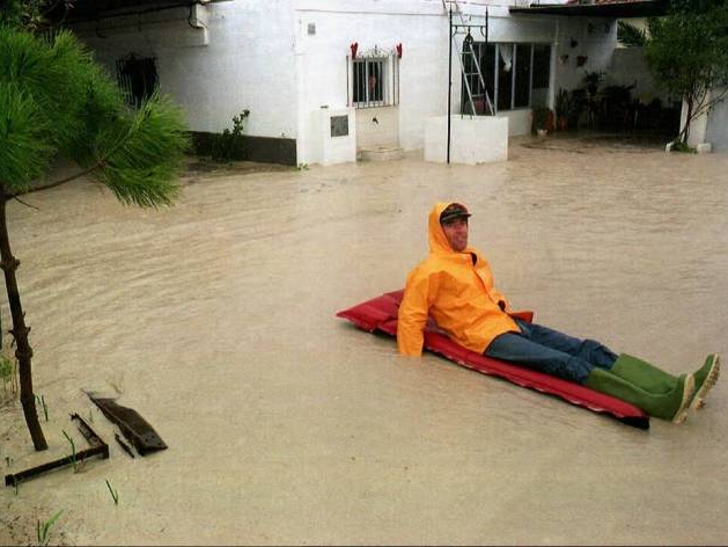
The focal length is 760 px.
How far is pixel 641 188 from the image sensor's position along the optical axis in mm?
10837

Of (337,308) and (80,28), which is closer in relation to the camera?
(337,308)

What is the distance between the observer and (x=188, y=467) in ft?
11.0

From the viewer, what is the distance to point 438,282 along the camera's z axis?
4.32m

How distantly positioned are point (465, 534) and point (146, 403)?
201cm

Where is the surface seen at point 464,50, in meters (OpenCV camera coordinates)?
(2.09, -4.62, 15.77)

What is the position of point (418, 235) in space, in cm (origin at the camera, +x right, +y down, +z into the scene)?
(58, -40, 807)

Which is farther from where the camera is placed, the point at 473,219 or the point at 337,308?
the point at 473,219

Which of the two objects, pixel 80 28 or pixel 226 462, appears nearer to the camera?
pixel 226 462

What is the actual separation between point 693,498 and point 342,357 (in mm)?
2229

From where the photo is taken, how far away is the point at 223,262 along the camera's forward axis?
7.08m

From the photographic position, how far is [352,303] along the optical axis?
5839mm

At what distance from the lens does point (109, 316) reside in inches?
218

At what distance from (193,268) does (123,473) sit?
3.73 metres

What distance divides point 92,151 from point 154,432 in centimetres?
135

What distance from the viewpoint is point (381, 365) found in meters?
4.53

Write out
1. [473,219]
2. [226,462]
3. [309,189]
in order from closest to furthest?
[226,462] < [473,219] < [309,189]

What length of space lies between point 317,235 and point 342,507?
5295mm

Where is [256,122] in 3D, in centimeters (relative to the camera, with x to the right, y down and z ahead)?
(-194, -272, 1363)

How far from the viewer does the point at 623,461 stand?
10.9ft

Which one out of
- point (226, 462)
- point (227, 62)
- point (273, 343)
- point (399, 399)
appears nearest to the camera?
point (226, 462)

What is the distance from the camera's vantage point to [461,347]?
4.44 meters

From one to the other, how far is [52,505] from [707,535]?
8.31ft
